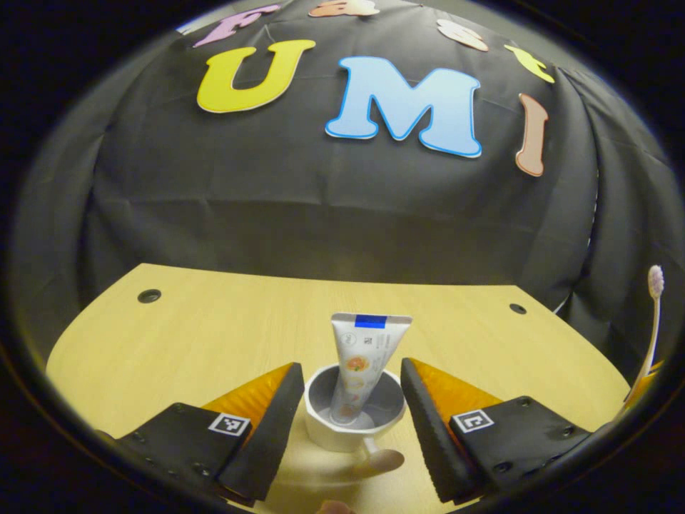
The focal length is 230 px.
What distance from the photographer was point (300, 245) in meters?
0.493

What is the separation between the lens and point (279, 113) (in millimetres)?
394

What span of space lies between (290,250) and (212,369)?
33.2cm

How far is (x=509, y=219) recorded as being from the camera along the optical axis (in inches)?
19.57

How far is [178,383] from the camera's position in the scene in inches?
6.93

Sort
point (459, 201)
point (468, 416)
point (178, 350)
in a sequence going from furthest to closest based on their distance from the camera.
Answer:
point (459, 201) > point (178, 350) > point (468, 416)

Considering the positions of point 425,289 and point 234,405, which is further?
point 425,289

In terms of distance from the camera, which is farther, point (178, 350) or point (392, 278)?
point (392, 278)

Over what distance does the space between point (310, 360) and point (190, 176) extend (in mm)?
511

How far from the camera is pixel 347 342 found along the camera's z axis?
0.375 feet

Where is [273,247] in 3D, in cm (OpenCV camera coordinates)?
(-15.3, -2.5, 49.1)

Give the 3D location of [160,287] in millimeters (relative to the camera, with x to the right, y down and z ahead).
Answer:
(-396, 71, 373)

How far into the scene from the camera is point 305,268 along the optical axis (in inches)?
20.16

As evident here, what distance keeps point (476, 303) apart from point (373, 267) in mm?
267

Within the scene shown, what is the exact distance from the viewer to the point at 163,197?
0.428 m

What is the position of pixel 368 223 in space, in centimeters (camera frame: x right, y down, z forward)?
(5.6, -8.1, 48.5)

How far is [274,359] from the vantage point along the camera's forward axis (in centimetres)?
26.0

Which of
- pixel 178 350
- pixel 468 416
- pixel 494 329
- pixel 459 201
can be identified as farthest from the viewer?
pixel 459 201

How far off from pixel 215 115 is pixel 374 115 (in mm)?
374

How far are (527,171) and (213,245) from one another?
0.851 metres

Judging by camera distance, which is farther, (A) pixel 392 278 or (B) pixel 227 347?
(A) pixel 392 278

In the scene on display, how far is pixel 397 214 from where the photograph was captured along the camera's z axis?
48.1 centimetres

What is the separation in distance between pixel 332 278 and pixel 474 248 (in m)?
0.373
